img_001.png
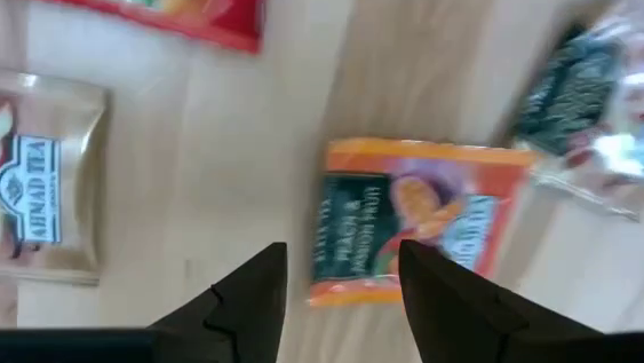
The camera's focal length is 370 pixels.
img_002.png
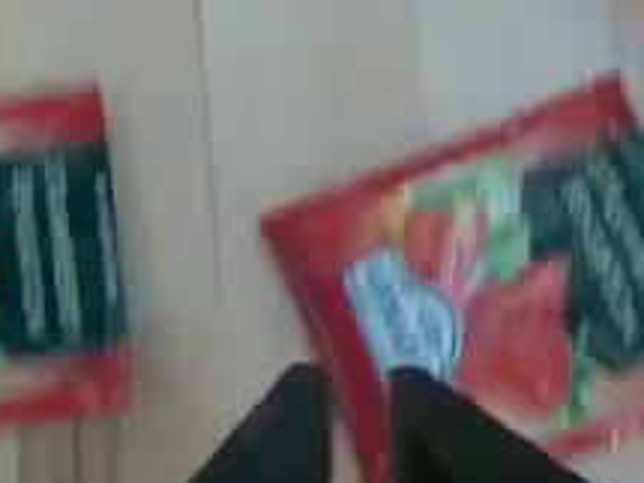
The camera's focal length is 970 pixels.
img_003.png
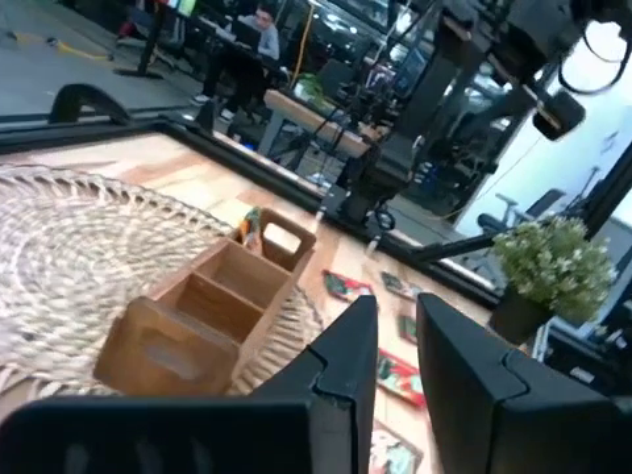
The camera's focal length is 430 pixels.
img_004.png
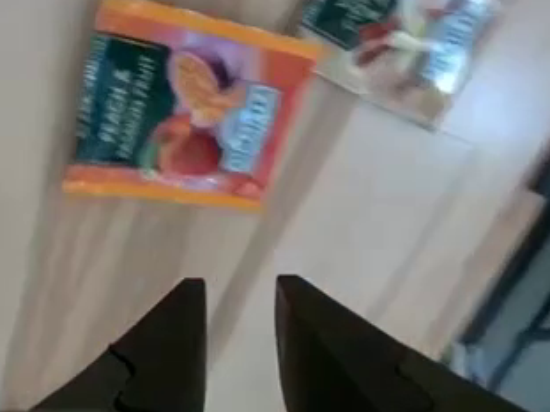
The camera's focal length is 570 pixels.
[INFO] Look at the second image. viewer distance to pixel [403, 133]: 197 mm.
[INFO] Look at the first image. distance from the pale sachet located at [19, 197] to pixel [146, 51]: 60 mm.
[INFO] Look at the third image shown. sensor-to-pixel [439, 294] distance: 720 mm.
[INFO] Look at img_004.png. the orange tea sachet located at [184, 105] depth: 190 mm.
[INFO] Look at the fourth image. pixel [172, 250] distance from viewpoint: 217 mm.
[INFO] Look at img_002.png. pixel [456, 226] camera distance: 193 mm.
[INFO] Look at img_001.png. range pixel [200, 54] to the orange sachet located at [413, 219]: 93 mm.
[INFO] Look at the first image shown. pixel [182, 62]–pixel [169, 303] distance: 85 mm.
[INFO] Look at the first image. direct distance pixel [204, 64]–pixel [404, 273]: 84 mm.
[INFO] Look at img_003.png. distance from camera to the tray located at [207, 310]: 334 mm.
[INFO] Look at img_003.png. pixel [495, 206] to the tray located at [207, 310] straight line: 5018 mm.
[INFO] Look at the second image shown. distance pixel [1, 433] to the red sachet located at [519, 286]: 106 mm.
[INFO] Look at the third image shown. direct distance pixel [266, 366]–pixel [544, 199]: 5128 mm.
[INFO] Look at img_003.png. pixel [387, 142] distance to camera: 696 mm.
